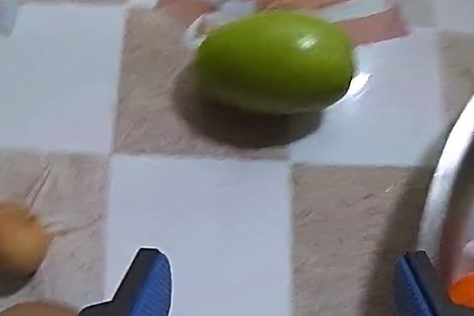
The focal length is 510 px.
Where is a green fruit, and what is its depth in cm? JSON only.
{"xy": [274, 60], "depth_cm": 16.7}
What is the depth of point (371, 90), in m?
0.203
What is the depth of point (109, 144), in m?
0.180
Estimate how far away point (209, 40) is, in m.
0.174
